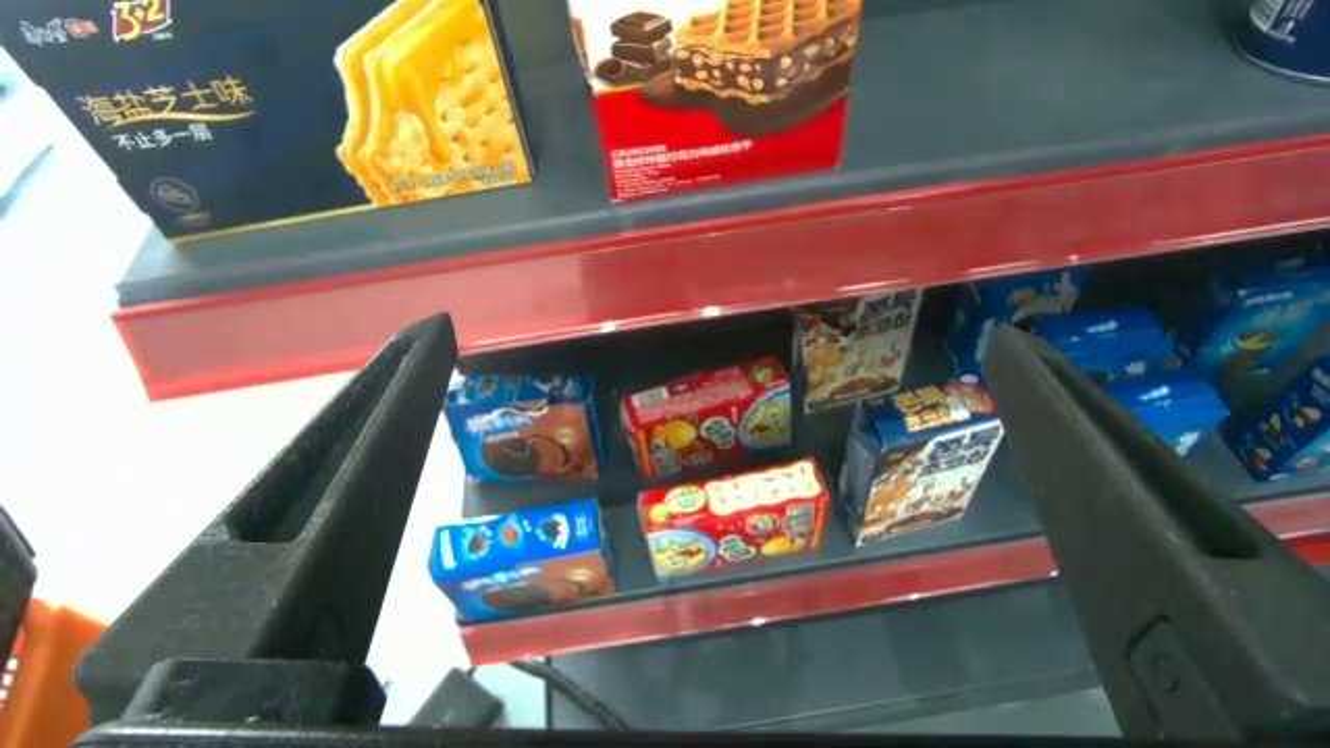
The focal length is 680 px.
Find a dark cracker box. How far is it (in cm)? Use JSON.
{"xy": [312, 104], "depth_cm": 24.2}
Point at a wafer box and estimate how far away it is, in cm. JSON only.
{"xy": [715, 84], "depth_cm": 23.7}
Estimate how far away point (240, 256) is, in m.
0.263
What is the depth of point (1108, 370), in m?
0.534
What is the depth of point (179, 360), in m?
0.266
